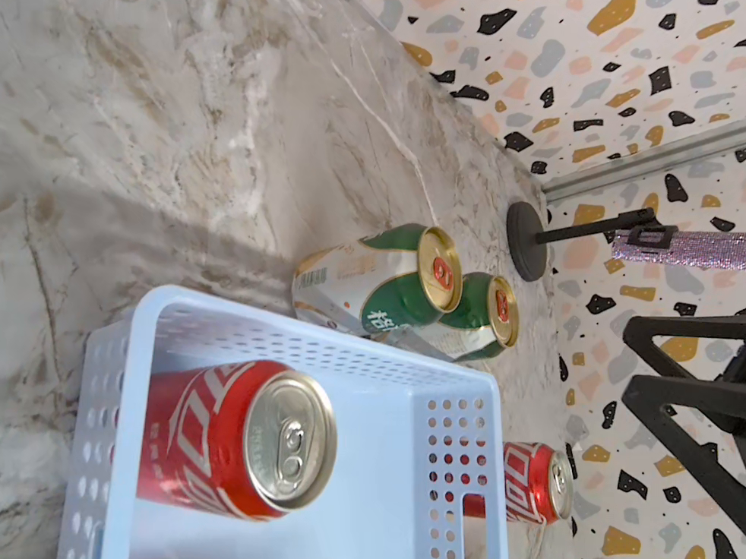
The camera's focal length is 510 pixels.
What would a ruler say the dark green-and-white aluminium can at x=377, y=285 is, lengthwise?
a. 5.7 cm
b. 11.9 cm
b
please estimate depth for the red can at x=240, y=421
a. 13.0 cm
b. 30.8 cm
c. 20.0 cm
c
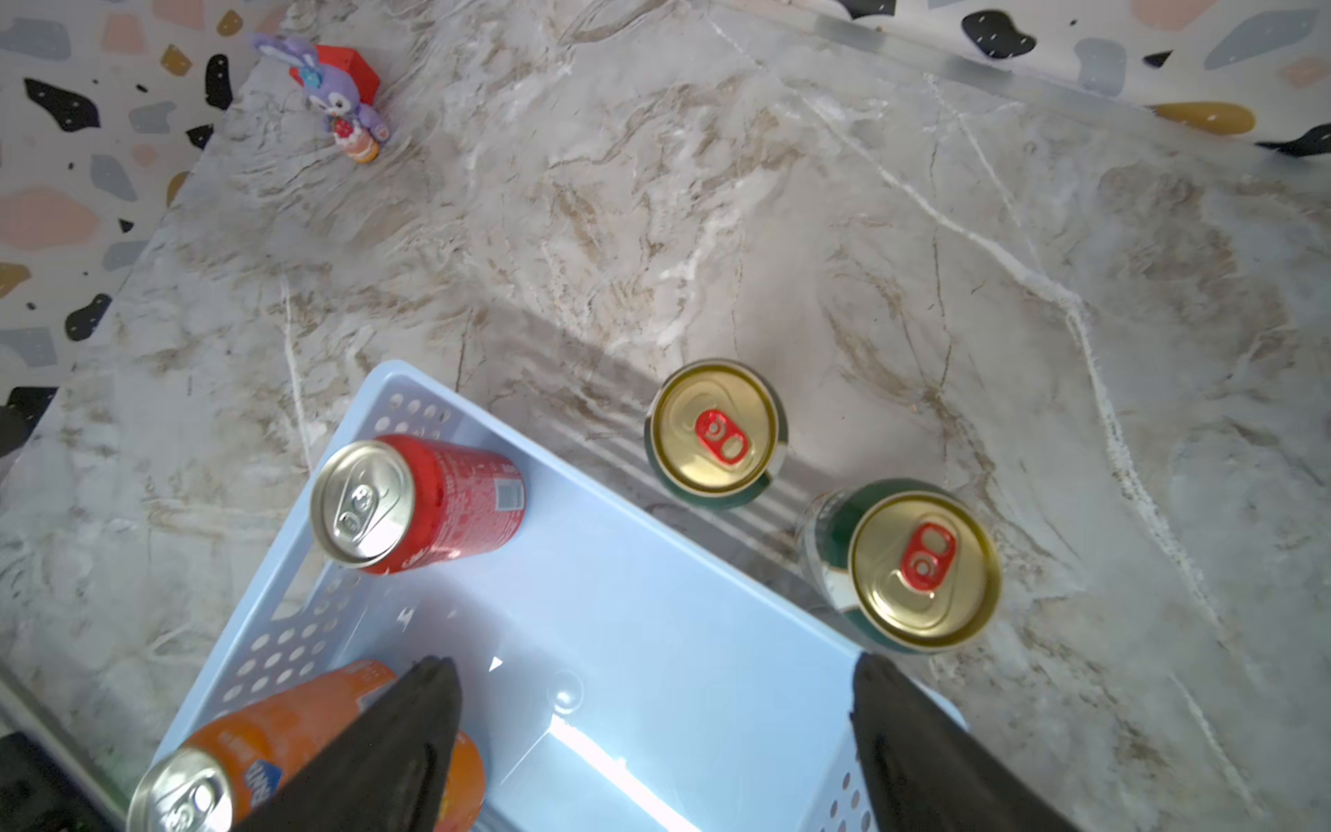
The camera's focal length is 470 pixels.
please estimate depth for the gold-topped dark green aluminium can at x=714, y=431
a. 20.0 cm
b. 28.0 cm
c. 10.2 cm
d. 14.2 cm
a
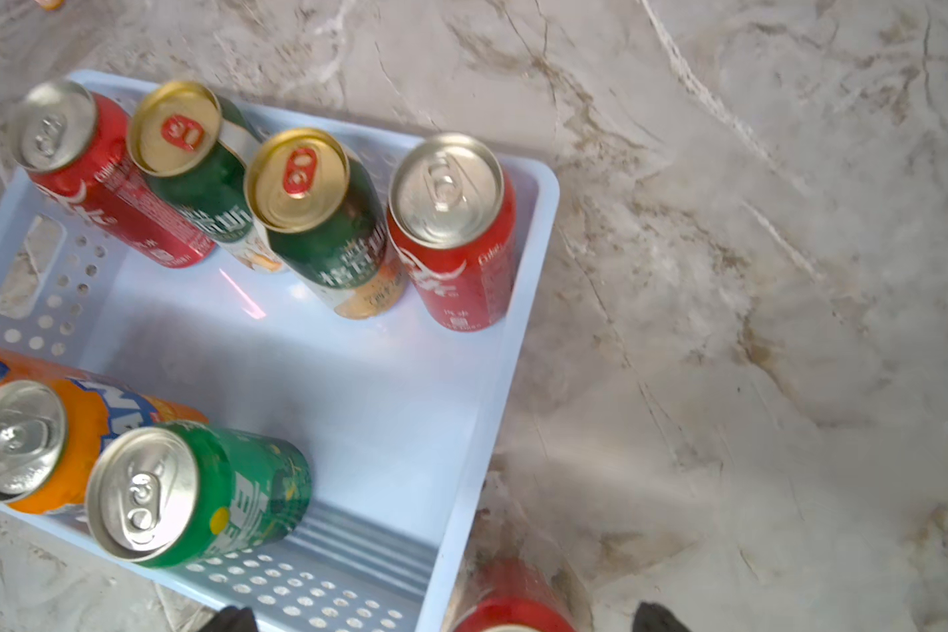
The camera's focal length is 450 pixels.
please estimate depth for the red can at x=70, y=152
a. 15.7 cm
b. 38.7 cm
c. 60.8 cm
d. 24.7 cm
d
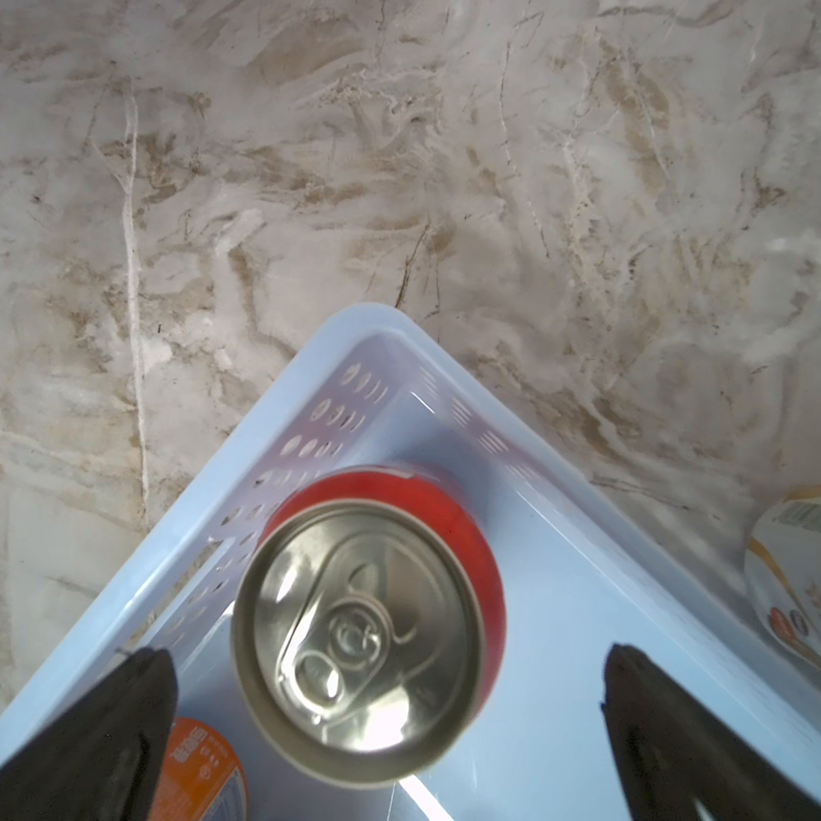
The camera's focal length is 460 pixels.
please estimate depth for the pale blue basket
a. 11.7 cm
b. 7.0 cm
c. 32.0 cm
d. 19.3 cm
d
